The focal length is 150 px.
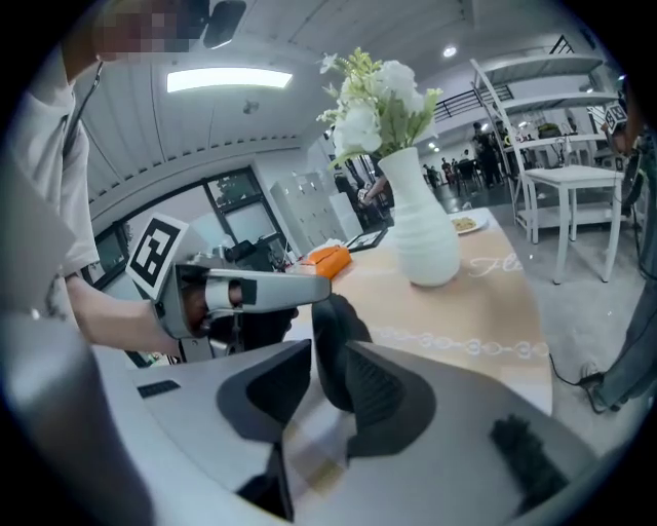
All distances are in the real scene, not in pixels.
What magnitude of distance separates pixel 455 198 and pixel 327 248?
3875mm

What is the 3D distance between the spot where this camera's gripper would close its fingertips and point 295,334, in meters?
0.190

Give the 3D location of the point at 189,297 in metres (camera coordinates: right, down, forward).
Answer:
(-0.116, 0.028, 0.099)

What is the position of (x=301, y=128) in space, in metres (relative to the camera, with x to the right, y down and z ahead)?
(-0.608, -2.720, 2.509)

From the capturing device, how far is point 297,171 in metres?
2.879

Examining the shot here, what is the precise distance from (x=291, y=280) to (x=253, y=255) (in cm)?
178.8

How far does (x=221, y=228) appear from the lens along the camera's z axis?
226.5 centimetres

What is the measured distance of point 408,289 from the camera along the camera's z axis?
0.247m

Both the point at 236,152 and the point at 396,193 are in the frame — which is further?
the point at 236,152

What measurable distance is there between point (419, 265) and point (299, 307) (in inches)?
10.77

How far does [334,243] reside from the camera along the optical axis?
47.3 centimetres

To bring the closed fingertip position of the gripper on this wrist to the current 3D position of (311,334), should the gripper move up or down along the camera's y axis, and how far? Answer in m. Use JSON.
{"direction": "down", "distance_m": 0.068}

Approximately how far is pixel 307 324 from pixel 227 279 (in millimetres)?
205

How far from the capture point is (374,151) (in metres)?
0.167

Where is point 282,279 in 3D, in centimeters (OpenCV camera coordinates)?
(-3.8, 1.3, 11.7)

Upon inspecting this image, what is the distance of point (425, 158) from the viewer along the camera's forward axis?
3.513 m

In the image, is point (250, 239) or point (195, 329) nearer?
point (195, 329)

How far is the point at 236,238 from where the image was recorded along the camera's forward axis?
95.88 inches

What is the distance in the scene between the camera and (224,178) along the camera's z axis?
225.7 cm

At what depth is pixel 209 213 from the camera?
2142mm

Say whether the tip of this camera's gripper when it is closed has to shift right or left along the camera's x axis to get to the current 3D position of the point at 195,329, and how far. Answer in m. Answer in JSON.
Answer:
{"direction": "left", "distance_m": 0.108}

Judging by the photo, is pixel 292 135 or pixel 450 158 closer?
pixel 292 135

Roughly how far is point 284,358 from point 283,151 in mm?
3643

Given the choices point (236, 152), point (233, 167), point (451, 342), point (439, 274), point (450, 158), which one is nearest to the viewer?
point (451, 342)

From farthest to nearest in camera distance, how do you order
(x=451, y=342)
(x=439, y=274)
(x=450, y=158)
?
(x=450, y=158), (x=439, y=274), (x=451, y=342)

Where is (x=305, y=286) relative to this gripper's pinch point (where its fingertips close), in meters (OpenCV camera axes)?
(-0.014, -0.035, 0.018)

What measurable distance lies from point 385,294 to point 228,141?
314.2 cm
